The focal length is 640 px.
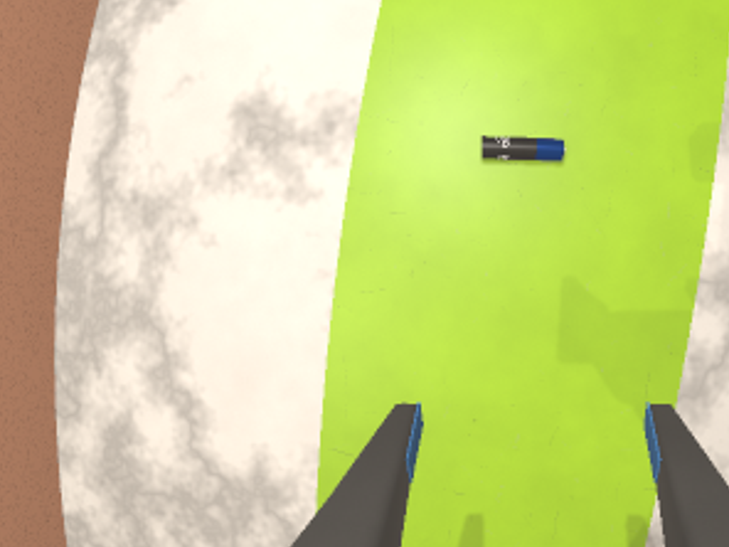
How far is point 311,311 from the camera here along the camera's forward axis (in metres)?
0.414

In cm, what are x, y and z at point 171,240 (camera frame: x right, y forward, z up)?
(-13.4, 43.0, 2.5)

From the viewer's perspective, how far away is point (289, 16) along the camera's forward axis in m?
0.411

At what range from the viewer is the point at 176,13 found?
0.426 metres

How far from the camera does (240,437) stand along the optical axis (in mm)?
426

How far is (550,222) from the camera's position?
384mm

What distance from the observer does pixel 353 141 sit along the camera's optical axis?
1.330 ft

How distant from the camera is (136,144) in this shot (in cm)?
43.3

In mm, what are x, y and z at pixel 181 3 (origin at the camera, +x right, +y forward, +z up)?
(-139, 425, 193)

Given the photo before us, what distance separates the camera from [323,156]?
0.409 m

